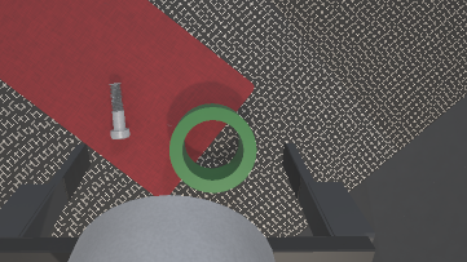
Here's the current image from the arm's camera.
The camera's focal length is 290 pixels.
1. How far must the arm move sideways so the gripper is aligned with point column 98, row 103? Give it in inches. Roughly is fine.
left 5 in
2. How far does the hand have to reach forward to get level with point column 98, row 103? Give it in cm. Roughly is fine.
around 24 cm
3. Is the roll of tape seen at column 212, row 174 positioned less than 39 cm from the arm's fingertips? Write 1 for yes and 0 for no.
1
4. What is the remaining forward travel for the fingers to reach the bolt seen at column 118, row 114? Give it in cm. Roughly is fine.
around 22 cm
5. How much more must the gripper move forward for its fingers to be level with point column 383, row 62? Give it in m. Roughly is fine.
around 0.26 m
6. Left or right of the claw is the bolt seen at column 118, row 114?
left
